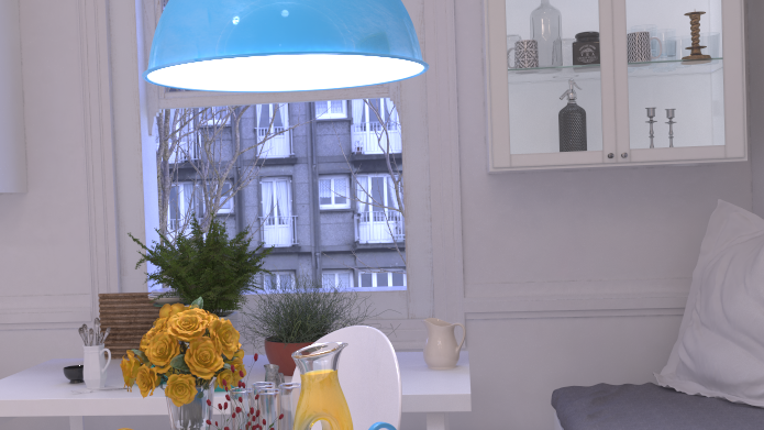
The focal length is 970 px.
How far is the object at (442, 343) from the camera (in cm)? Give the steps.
Opposite edges: (436, 318), (436, 370)
Physical size ≈ 16.4 cm
Apparent size = 370 - 318 = 52 px
Depth = focal length * physical size / apparent size = 970 * 16.4 / 52 = 305.9 cm
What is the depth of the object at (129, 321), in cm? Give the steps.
Opposite edges: (120, 292), (120, 358)
Physical size ≈ 23.7 cm
Apparent size = 358 - 292 = 66 px
Depth = focal length * physical size / apparent size = 970 * 23.7 / 66 = 348.3 cm
